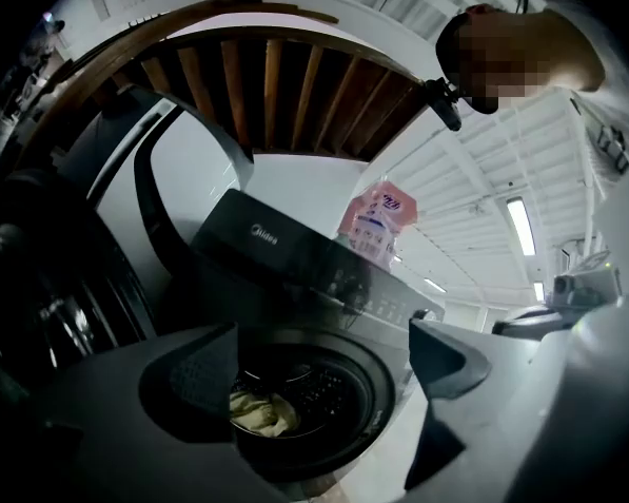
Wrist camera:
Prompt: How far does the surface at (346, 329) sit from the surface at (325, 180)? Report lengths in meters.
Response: About 1.9 meters.

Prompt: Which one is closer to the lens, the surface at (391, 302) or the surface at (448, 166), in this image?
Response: The surface at (391, 302).

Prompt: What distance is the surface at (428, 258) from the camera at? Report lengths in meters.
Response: About 3.6 meters.

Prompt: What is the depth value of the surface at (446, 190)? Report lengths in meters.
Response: About 1.7 meters.

